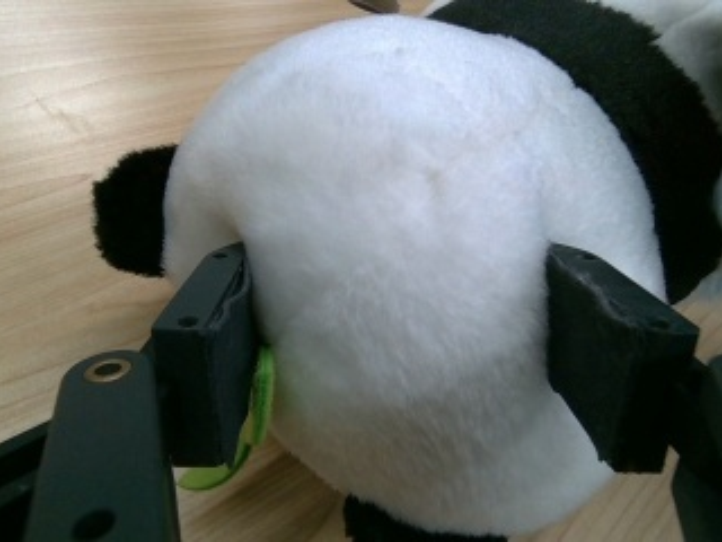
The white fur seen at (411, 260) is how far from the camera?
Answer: Approximately 8 cm.
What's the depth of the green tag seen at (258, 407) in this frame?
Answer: Maybe 9 cm.
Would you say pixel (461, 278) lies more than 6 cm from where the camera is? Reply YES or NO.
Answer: YES
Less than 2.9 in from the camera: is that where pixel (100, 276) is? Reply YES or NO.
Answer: NO
